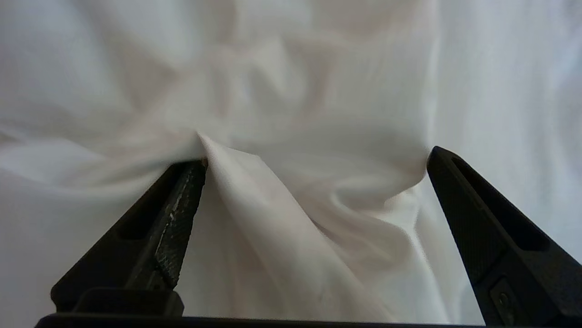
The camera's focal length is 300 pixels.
Input: Tell me the distance between the spot at pixel 568,136 and the spot at pixel 542,35.
A: 72 mm
B: 43 mm
C: 25 mm
Output: A
Input: Tell me the distance between the spot at pixel 482,110 and the spot at pixel 481,94.
A: 21 mm
B: 10 mm
Output: B
Input: Tell me the distance between the spot at pixel 520,84 and the spot at pixel 539,48.
A: 52 mm
B: 19 mm
C: 31 mm
D: 11 mm
Output: C
Input: Estimate how far from the lens the spot at pixel 482,110 is.
A: 91 mm
B: 43 mm
C: 190 mm
D: 21 mm
Output: C
